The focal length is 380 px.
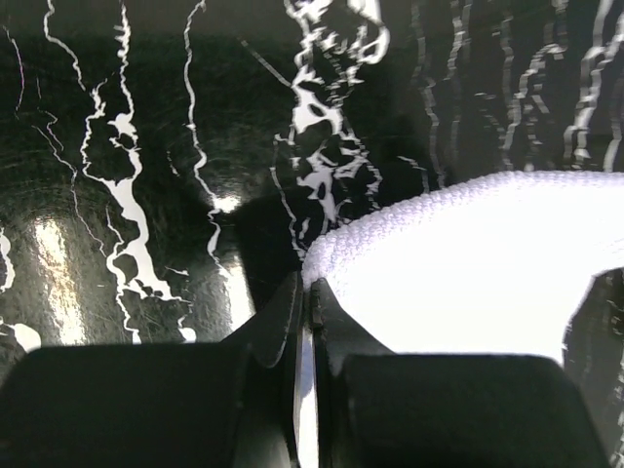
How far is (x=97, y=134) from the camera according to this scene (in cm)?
16.4

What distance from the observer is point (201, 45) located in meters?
0.173

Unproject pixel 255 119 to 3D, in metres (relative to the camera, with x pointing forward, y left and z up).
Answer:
(0.190, 0.029, 0.059)

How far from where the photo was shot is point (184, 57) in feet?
0.563

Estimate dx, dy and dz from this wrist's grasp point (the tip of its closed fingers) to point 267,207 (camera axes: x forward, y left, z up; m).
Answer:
(0.052, 0.022, 0.035)

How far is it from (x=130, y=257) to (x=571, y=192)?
9.60 inches

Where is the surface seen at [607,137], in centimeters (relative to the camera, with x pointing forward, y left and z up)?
(29.9, -23.4, 7.9)

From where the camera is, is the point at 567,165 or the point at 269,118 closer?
the point at 269,118

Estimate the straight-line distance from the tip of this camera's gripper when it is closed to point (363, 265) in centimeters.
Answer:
3.1

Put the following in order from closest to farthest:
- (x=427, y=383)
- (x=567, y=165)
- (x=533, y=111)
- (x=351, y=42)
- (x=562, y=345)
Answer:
1. (x=427, y=383)
2. (x=351, y=42)
3. (x=533, y=111)
4. (x=567, y=165)
5. (x=562, y=345)

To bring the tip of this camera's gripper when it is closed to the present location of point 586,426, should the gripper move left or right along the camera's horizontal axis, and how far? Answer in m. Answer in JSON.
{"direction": "right", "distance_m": 0.024}

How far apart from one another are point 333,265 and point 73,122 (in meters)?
0.126

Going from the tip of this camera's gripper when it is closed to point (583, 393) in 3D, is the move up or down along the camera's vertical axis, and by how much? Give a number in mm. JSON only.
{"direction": "down", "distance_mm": 132}

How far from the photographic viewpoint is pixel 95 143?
0.165m

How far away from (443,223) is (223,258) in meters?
0.114

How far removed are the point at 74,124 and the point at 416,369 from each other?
0.179 m

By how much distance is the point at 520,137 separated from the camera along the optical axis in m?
0.262

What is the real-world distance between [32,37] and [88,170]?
5.4 cm

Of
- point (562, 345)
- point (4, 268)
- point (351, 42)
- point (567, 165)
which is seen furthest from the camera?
point (562, 345)

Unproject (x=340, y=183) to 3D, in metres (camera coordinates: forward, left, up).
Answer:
(0.216, -0.015, 0.030)

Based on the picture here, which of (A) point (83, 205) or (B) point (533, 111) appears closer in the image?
(A) point (83, 205)

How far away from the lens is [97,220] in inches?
6.75

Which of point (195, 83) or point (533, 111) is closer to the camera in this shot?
point (195, 83)

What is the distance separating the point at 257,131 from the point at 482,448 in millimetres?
181

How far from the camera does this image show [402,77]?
217 mm

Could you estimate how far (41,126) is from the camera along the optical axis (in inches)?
6.15

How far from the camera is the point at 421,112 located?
0.744 feet
